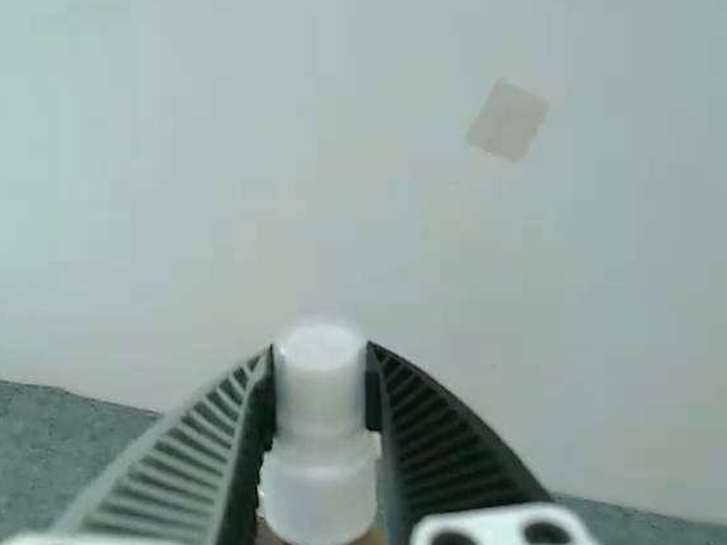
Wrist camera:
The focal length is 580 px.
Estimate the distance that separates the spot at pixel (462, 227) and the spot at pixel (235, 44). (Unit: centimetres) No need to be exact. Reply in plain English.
Measured in 3D, the distance from the spot at pixel (462, 227) to the spot at pixel (235, 44) is 26 centimetres.
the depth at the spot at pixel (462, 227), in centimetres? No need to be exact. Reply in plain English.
From the viewpoint of this photo, the spot at pixel (462, 227) is 56 centimetres away.
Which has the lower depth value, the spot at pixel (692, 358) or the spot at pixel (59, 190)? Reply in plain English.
In the comparison between the spot at pixel (692, 358) and the spot at pixel (59, 190), the closer to the camera is the spot at pixel (59, 190).
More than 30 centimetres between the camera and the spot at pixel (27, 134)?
Yes
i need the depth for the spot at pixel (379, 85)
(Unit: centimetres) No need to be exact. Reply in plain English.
From the viewpoint of this photo, the spot at pixel (379, 85) is 50 centimetres away.
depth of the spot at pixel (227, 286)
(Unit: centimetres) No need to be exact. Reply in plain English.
Seen from the camera, the spot at pixel (227, 286) lies at a depth of 54 centimetres.
